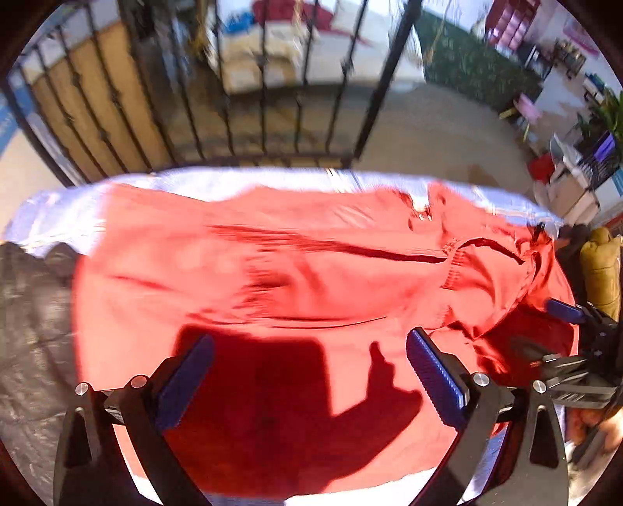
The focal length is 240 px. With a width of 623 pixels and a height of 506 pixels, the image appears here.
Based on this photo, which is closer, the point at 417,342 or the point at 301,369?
the point at 417,342

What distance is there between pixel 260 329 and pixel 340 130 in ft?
3.76

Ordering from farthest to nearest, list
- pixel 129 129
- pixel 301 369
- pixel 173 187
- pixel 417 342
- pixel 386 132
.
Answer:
pixel 386 132, pixel 129 129, pixel 173 187, pixel 301 369, pixel 417 342

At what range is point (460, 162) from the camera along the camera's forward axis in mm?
1121

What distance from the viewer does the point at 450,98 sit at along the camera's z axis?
148.9cm

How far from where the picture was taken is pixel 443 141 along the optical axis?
1167 millimetres

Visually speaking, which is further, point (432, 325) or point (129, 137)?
point (129, 137)

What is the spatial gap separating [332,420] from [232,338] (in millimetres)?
94

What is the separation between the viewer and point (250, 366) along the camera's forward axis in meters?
0.16

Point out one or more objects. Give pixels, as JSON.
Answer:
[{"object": "red garment", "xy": [273, 265]}]

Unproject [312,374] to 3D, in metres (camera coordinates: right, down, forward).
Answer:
(0.001, 0.079, 0.156)

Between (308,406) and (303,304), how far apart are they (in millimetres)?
75

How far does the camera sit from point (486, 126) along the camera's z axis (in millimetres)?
1424

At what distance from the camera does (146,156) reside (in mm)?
671

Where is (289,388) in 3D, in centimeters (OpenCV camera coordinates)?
(-1.5, 8.8, 15.0)

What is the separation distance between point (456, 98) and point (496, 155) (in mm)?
769

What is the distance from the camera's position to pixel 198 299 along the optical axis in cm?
16.9

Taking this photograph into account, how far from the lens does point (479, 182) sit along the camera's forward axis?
108.3 cm
